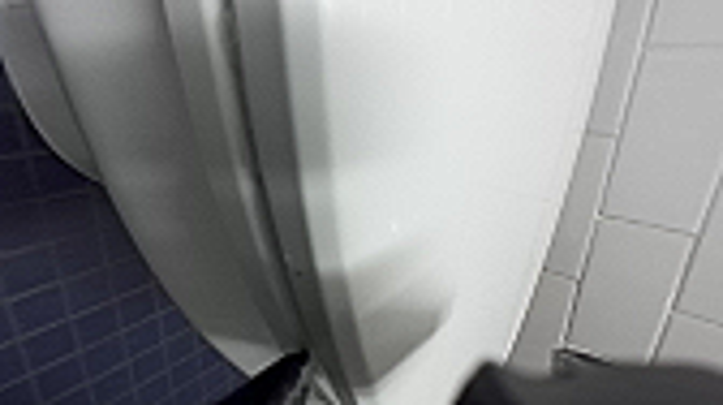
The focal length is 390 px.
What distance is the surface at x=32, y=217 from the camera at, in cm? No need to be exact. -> About 41 cm.
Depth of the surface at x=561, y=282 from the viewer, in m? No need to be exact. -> About 0.45 m.
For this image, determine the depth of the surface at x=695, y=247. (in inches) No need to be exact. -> About 14 in.
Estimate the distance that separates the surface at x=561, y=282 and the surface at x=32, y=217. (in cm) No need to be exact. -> About 59 cm.
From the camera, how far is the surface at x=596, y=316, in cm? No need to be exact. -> About 43 cm.
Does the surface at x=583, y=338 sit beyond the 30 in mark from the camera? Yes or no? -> No.
